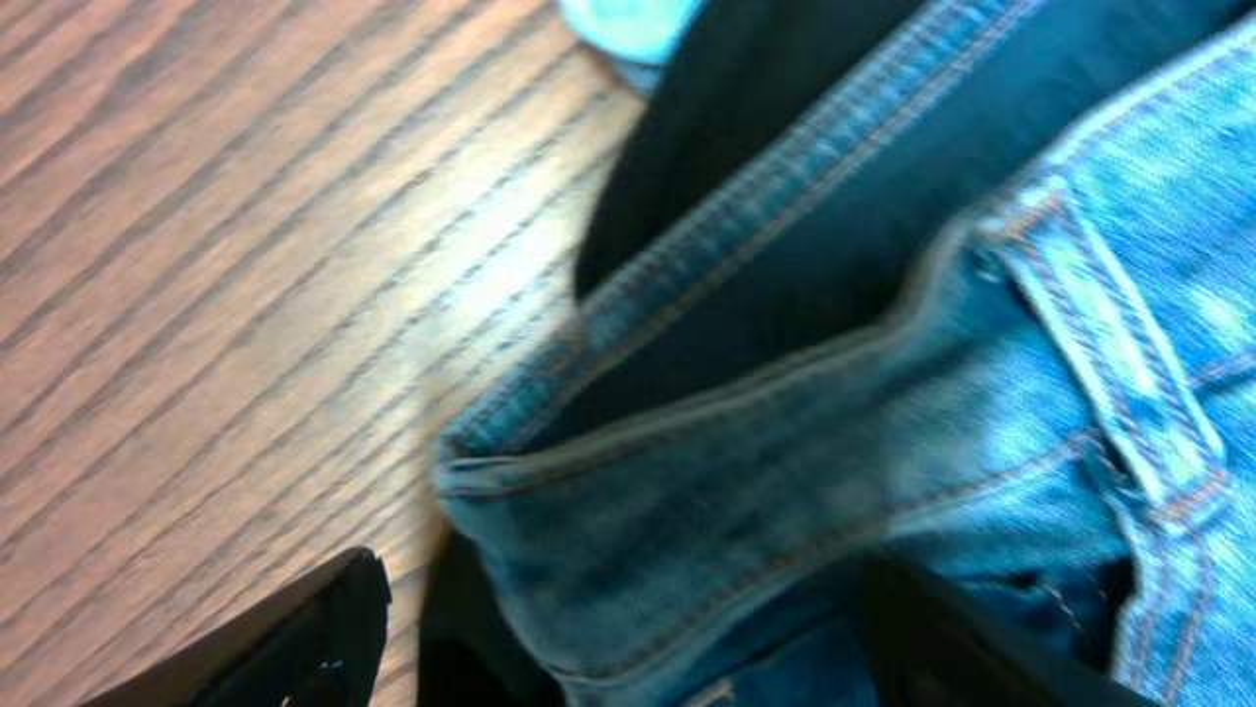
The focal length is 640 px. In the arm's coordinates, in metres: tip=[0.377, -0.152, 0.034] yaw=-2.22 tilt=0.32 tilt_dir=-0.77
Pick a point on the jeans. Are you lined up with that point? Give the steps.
Jeans: at (805, 401)
Spot straight below the gripper: (619, 568)
Offset right in the image ~ 0.027 m
Offset up in the image ~ 0.027 m
Image right, in the arm's axes = (cos(yaw), sin(yaw)) = (cos(-2.22), sin(-2.22)) = (-0.605, -0.797)
Image up, in the arm's axes = (-sin(yaw), cos(yaw)) = (0.797, -0.605)
Move = offset right * image right + offset up * image up = 0.027 * (-0.605, -0.797) + 0.027 * (0.797, -0.605) = (0.005, -0.038) m
New position = tip + move = (0.377, -0.152) + (0.005, -0.038) = (0.382, -0.190) m
Length of the move = sqrt(0.005**2 + (-0.038)**2) = 0.038 m
Lined up (within 0.02 m)? 0.038 >= 0.02, so no
